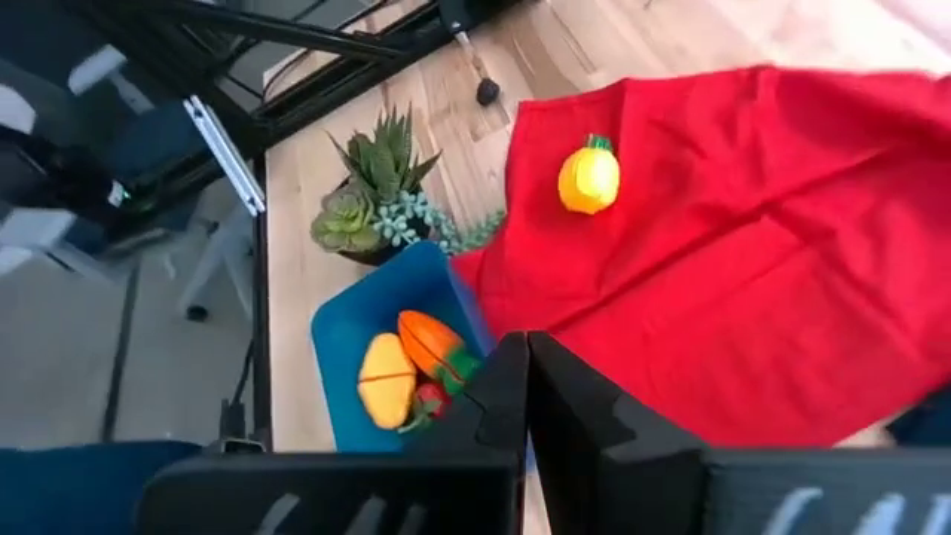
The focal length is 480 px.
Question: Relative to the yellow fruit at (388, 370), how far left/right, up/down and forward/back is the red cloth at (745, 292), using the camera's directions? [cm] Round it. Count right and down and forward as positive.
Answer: 26, -6, -5

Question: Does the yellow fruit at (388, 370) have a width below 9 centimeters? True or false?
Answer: True.

